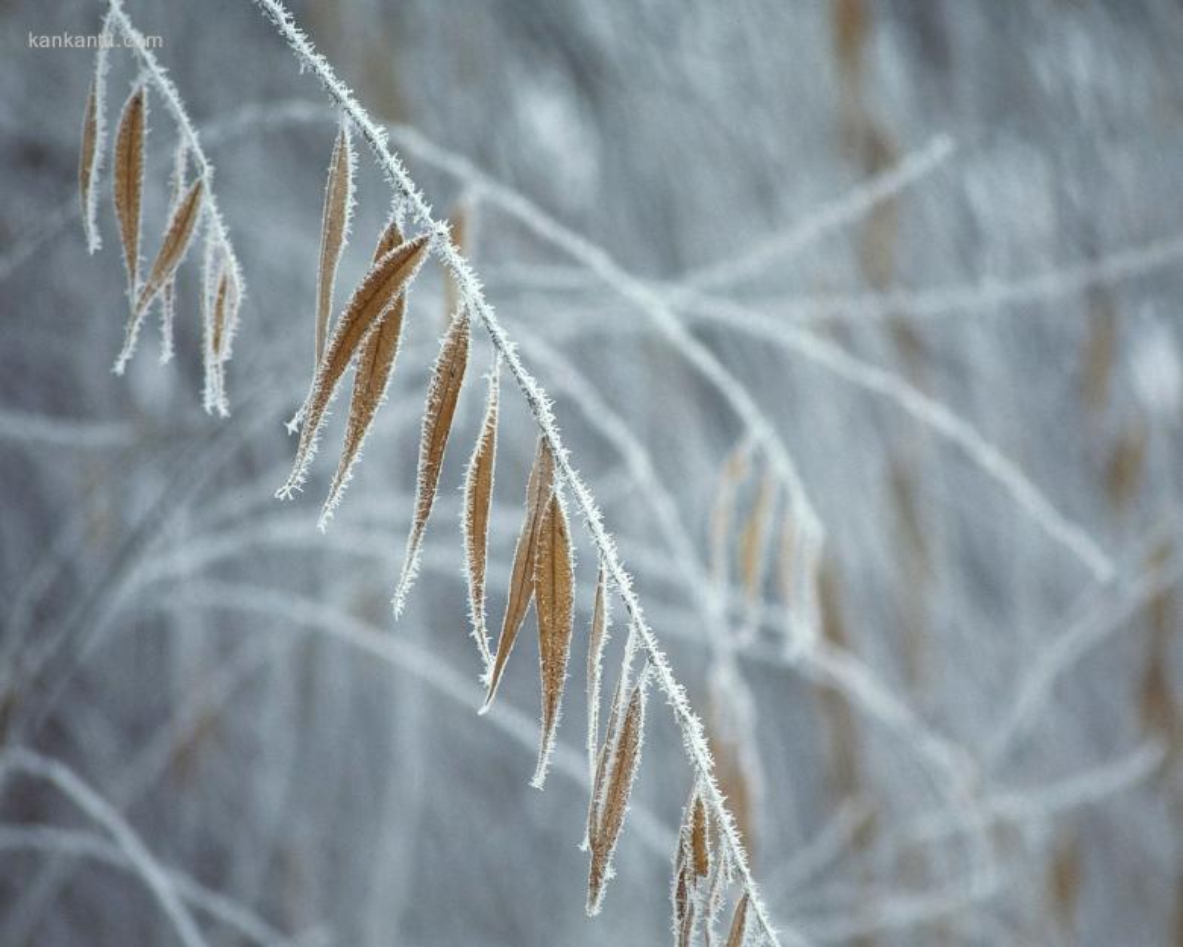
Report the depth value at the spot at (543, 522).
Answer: 13.3 in
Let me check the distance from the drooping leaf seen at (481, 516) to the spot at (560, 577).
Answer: 0.8 in
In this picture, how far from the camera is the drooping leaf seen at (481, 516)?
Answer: 13.1 in
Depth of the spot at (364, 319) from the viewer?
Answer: 13.2 in
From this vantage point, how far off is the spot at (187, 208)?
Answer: 15.2 in
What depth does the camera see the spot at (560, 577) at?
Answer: 13.4 in
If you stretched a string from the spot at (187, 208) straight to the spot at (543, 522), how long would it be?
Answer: 4.8 in
